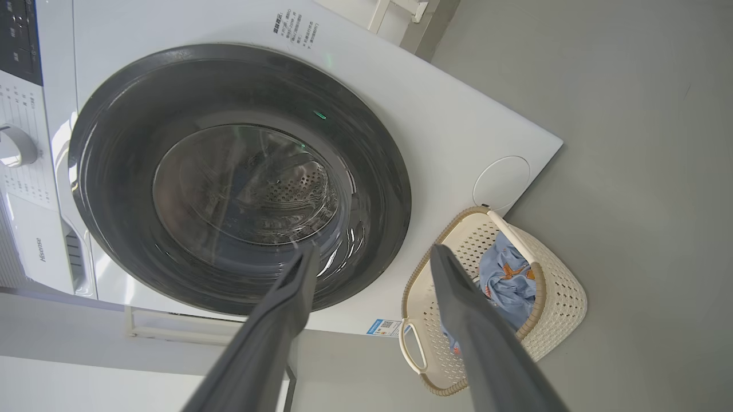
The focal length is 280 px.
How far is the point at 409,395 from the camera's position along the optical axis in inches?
26.32

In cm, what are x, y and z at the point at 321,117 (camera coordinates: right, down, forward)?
(-5.4, -10.8, 34.3)

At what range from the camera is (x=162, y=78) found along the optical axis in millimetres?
279

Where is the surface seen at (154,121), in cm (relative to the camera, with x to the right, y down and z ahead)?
(-24.1, -9.7, 31.6)

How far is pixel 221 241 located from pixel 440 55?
0.931 m

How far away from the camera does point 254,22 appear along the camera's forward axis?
0.982 ft

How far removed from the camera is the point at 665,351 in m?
0.292

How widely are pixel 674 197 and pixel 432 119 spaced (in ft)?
1.000

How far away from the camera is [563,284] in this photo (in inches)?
13.73

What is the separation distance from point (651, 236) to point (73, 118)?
2.362 feet

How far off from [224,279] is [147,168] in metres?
0.233

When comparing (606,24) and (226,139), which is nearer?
(226,139)

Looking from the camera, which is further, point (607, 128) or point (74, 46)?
point (607, 128)

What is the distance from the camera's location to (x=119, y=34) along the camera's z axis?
28.7 centimetres

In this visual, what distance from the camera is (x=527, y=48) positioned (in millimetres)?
607

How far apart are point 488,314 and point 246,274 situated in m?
0.516

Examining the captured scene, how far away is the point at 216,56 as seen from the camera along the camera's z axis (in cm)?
28.3

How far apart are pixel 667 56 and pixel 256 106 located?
0.545 m

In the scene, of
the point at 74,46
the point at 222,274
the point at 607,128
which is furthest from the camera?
the point at 222,274

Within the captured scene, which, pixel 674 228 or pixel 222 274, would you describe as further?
pixel 222 274

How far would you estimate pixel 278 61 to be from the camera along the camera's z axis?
0.297 meters

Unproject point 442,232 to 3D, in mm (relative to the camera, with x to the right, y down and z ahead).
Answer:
(138, 47, 508)

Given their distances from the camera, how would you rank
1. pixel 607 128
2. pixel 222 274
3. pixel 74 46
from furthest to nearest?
1. pixel 222 274
2. pixel 607 128
3. pixel 74 46
